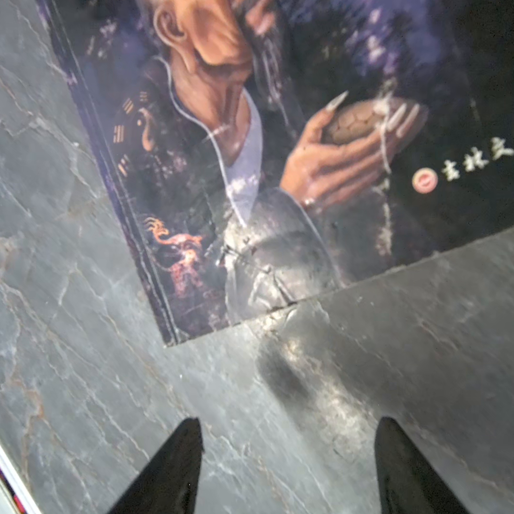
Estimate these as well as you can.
Query: Which way and how far, horizontally and vertically, to line the fingers up with the dark portrait book? Roughly is fine. Tell me briefly.
Result: Roughly 12 millimetres right and 77 millimetres up.
Query: From the tips of the fingers, how far forward along the approach axis is the dark portrait book? Roughly is fine. Tell me briefly.
Result: It's 27 millimetres.
